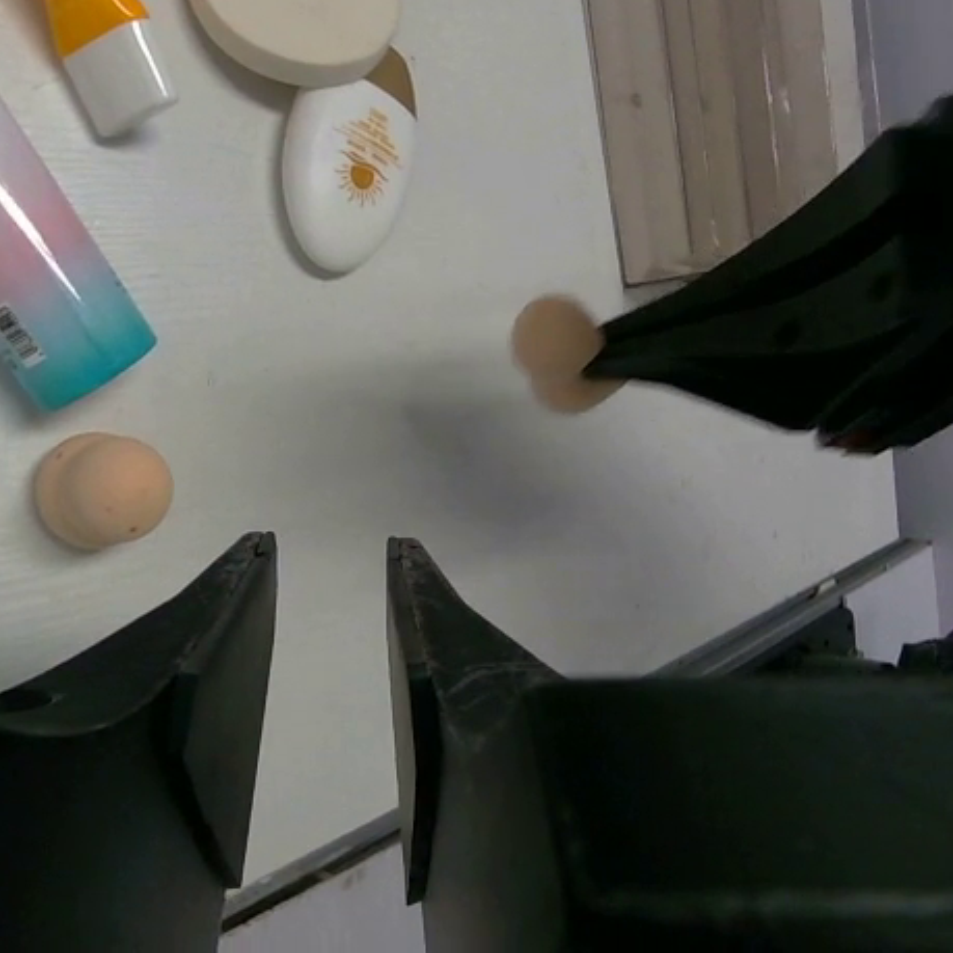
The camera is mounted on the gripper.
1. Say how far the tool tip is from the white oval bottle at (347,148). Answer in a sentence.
Distance from the claw tips to the white oval bottle at (347,148) is estimated at 9.0 inches.
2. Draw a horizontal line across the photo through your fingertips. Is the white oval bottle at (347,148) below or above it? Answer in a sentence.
The white oval bottle at (347,148) appears above the fingertips in the photo.
